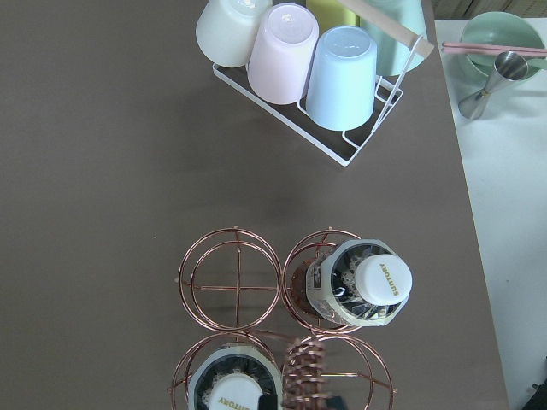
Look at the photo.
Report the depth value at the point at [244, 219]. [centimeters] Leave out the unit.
49.4
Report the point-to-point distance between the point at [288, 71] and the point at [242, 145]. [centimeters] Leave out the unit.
14.3
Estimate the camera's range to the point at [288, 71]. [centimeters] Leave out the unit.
40.3
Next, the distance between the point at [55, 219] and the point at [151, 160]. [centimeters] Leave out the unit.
13.6
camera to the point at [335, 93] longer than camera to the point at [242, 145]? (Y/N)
N
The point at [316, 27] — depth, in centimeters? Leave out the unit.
38.2
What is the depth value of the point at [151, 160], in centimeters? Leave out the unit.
51.5
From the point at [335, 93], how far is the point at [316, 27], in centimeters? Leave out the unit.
6.4
